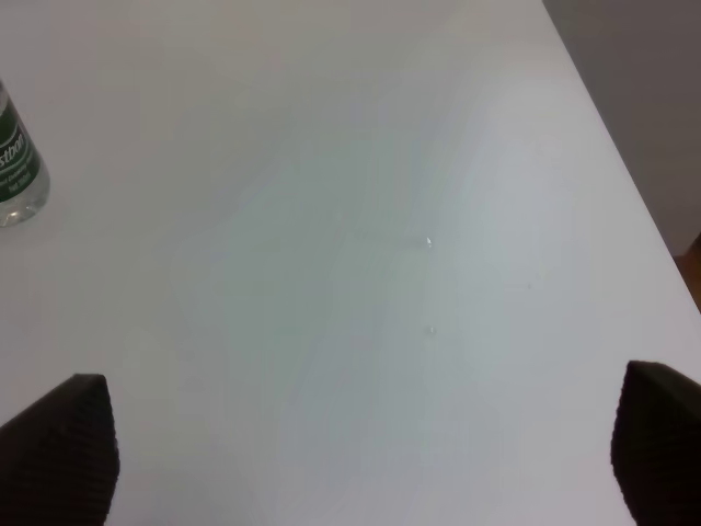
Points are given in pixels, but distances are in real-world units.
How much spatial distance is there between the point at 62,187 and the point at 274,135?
0.475 feet

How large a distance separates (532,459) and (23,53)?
1.525 ft

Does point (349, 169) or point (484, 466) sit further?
point (349, 169)

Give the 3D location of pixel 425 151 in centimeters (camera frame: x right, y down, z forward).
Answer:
(5.2, -8.1, 48.1)

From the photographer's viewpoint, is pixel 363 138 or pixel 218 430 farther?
pixel 363 138

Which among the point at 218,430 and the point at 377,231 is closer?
the point at 218,430

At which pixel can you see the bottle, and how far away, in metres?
(16, 164), 0.388 metres

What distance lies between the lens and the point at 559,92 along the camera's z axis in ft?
1.764

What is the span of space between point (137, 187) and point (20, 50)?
0.591ft

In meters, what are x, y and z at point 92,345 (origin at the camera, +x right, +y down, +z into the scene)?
(-0.140, 0.044, 0.362)

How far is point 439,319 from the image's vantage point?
0.391 m

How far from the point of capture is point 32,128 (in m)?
0.465

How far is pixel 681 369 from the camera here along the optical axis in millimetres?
381

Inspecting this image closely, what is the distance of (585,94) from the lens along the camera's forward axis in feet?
1.765

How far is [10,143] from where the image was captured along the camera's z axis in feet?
1.244

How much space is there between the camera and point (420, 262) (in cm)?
41.6

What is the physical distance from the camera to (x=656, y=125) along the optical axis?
0.845 metres

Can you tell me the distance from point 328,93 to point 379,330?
21.8 cm
